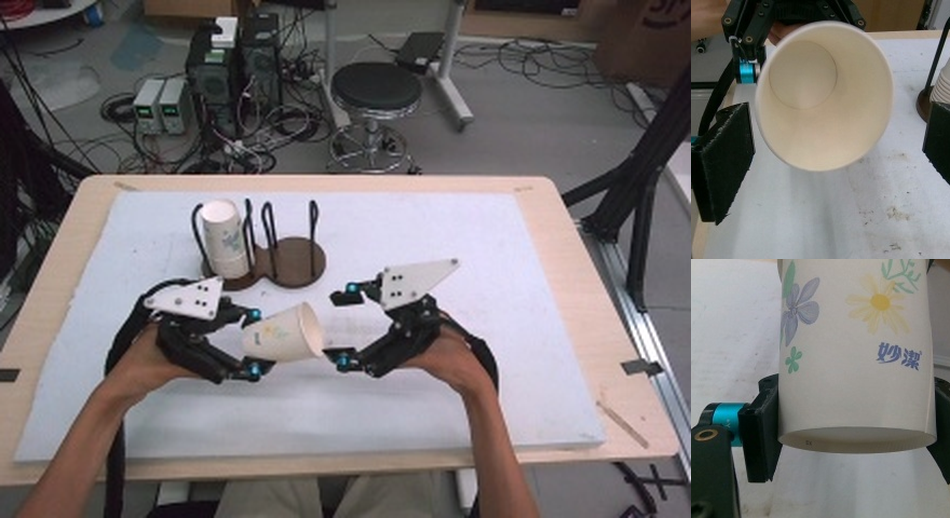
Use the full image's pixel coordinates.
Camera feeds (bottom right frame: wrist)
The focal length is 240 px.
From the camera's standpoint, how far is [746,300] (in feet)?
1.243

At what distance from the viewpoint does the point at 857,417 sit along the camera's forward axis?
0.190ft

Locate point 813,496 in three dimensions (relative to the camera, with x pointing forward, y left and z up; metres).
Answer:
(0.178, 0.005, -0.082)

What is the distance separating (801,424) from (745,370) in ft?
0.725

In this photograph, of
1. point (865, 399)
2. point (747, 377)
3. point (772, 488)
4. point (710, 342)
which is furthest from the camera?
point (710, 342)

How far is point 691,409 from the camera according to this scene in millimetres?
227

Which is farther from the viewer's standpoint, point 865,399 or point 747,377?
point 747,377

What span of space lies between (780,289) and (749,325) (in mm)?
123

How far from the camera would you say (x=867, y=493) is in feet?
0.596

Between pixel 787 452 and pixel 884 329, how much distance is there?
163 millimetres

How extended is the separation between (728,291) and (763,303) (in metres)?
0.071

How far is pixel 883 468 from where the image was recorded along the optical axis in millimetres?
196

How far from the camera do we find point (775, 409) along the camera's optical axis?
0.074 meters

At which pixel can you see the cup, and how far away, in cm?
(855, 356), 6.0 cm

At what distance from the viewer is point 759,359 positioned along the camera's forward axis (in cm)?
28.2

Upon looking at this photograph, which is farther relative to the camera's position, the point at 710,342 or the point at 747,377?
the point at 710,342

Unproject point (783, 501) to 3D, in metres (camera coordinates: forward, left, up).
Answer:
(0.174, 0.027, -0.084)

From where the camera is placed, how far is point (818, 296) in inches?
2.58
